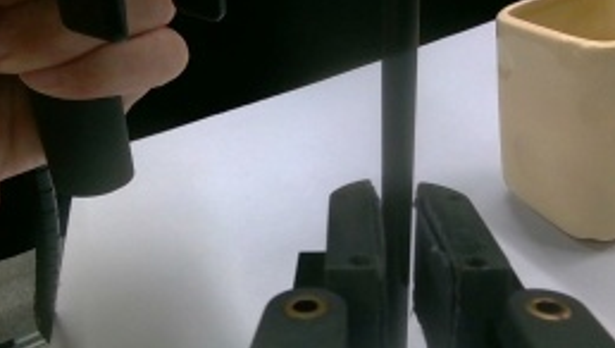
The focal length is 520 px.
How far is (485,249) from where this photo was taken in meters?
0.079

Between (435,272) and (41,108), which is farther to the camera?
(41,108)

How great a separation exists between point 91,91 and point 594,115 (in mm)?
194

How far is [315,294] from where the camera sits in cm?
7.3

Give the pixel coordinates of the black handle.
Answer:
[396,89]

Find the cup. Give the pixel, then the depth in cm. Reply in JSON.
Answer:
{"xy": [613, 108], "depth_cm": 21.0}

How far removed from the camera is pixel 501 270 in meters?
0.073

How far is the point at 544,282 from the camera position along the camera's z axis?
0.799 feet

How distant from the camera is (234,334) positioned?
0.269 m

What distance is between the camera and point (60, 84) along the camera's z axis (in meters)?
0.142

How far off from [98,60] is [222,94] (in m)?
0.669

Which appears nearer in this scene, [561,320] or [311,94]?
[561,320]

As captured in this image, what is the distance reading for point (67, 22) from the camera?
11.8 cm

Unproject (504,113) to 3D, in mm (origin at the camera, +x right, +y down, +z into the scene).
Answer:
(106, -33, 272)

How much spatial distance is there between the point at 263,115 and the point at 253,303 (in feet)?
0.813

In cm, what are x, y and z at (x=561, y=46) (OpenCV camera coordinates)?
(10.8, -5.5, 21.4)

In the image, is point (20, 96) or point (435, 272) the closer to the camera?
point (435, 272)

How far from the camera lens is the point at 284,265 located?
0.306 metres

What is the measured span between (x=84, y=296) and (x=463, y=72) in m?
0.360
